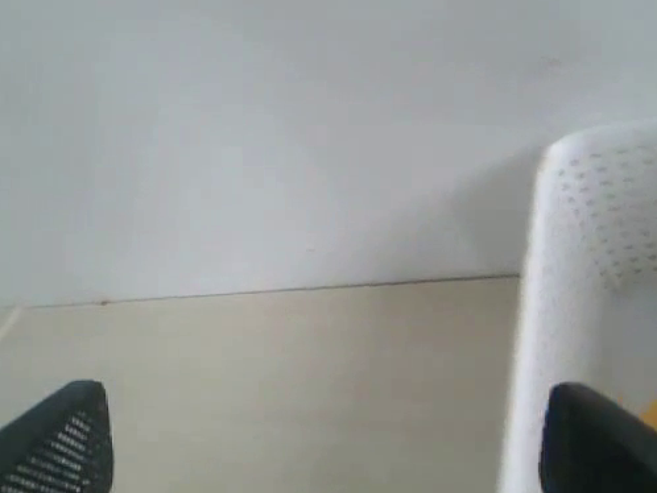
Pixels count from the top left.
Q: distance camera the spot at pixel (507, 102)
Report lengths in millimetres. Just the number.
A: 285
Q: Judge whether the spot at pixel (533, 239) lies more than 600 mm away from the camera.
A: no
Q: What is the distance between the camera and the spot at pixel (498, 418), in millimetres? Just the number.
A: 306
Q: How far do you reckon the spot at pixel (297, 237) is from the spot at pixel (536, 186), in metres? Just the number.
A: 0.167
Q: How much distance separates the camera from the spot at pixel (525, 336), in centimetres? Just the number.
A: 22.5
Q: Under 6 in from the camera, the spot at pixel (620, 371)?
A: no
